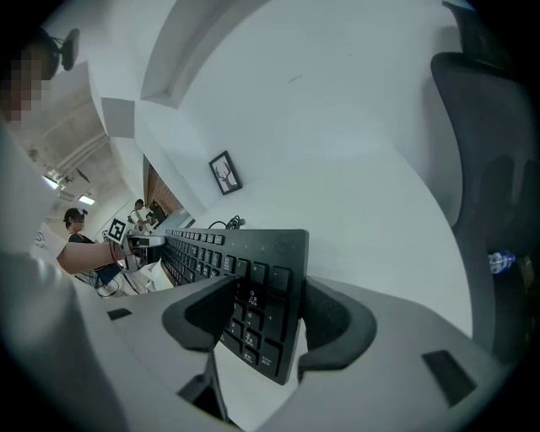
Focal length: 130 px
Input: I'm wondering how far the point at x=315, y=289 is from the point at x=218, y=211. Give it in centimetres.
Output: My estimate is 51.5 centimetres.
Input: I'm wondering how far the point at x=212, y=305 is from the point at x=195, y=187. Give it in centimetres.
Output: My estimate is 67.6 centimetres.
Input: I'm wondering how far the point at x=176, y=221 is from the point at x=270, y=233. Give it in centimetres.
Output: My estimate is 142.9 centimetres.
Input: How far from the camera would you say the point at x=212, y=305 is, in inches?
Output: 2.9 inches, roughly.
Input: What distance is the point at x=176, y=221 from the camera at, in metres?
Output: Somewhere near 1.148 metres.
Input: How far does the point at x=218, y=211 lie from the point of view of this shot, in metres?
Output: The point at x=218, y=211 sits about 0.523 metres away.
